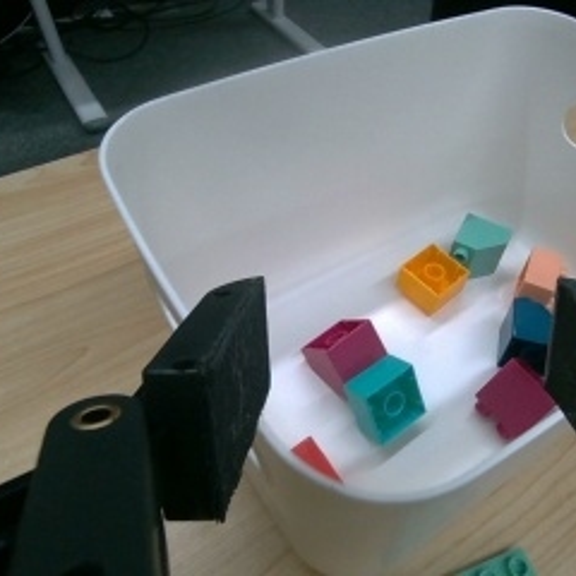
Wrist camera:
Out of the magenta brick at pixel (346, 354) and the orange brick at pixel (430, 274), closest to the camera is the magenta brick.
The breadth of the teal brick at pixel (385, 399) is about 3.8 cm.
